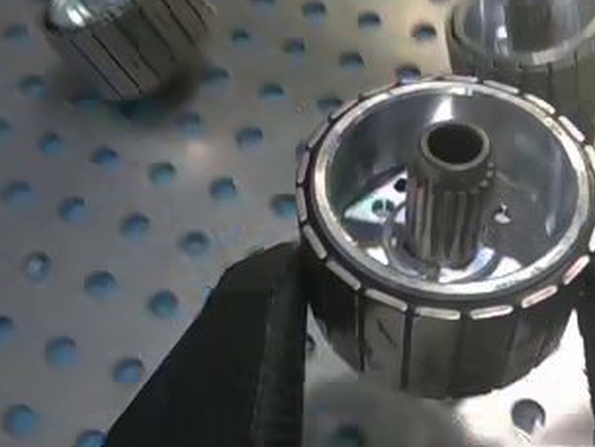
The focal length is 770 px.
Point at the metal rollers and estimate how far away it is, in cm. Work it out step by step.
Location: (451, 238)
Edge pixels: (434, 81), (479, 393)
Apparent size = √((479 − 434)² + (393 − 81)²) = 315 px
Actual size ≈ 4.3 cm
Depth = focal length × actual size ÷ apparent size = 770 × 4.3 ÷ 315 = 10.5 cm
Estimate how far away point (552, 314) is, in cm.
9.5
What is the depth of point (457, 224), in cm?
9.4
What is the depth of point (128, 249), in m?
0.16
